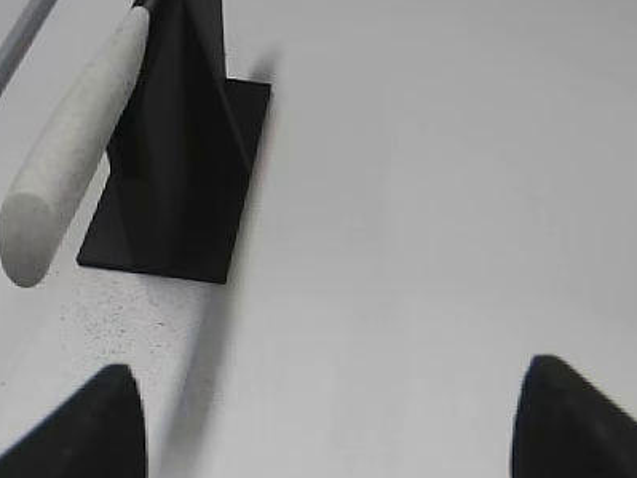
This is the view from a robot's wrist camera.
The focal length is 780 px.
What is the true 3D distance from the spot at pixel (16, 3) to the spot at pixel (593, 115)? Tell me briefly. -> I'd say 390 mm.
Point to a stand, then give the depth in millimetres. -> (189, 146), 416 mm
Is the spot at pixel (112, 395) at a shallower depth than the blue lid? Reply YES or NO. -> I'd need a view that shows the blue lid, and this one doesn't.
